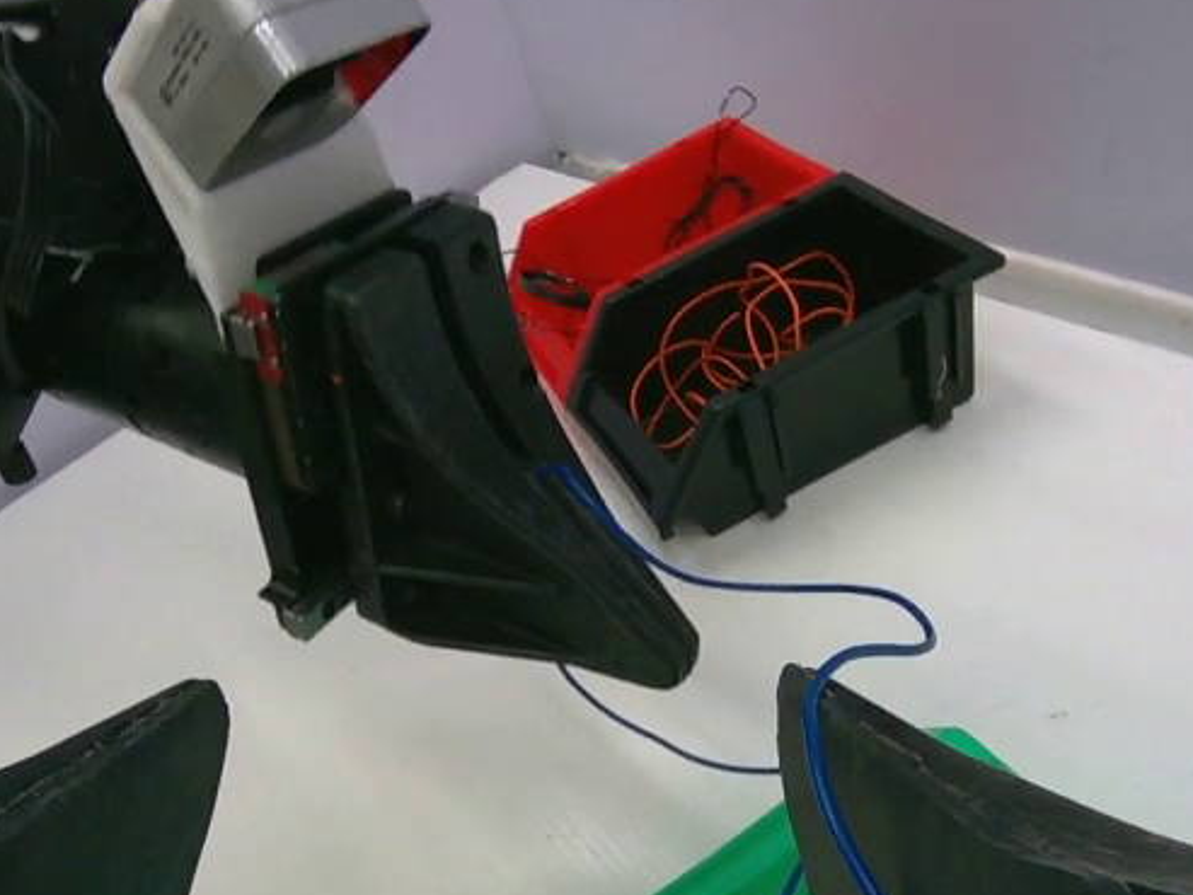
Looking at the rectangular red plastic bin seen at (606, 238) and the adjoining black bin seen at (884, 376), what sits nearer the lens is the adjoining black bin.
Width-wise, the adjoining black bin seen at (884, 376) comes in at 12.9 centimetres.
Judging from the image, the adjoining black bin seen at (884, 376) is about 18.6 centimetres long.
